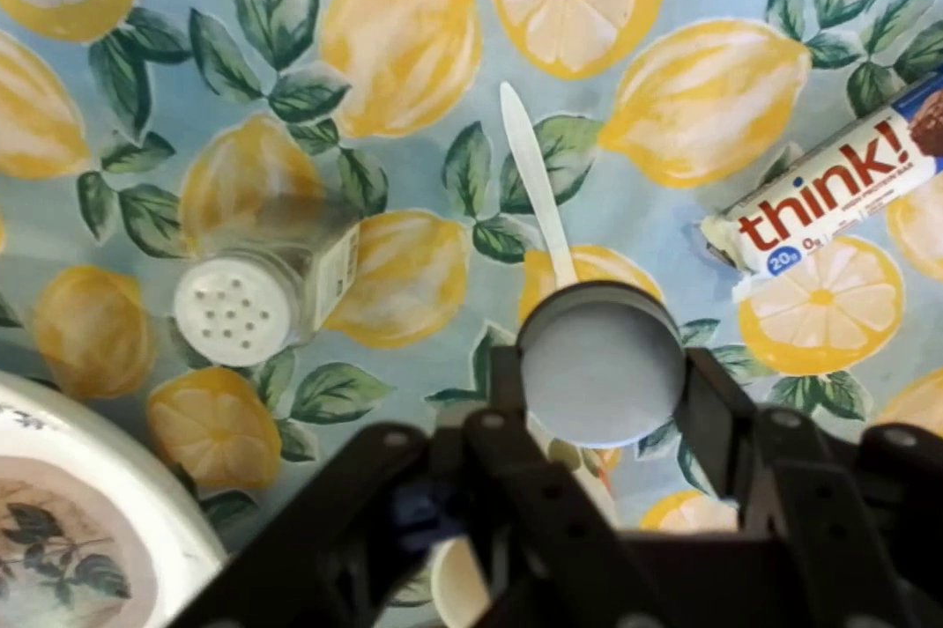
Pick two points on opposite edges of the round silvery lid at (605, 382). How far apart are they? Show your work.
Real span ≈ 4.6 cm
Edge pixels: (589, 282), (616, 446)
Span in the image = √((616 - 589)² + (446 - 282)²) = 166 px
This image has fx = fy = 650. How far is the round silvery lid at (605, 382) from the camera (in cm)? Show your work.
Depth = focal length · real span / span in the image = 650 · 4.6 / 166 = 18.0 cm
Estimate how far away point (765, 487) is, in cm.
10.6
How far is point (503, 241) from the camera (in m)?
0.314
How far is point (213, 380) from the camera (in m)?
0.346
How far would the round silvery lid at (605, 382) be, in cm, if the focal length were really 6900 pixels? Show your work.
Depth = focal length · real span / span in the image = 6900 · 4.6 / 166 = 191.2 cm
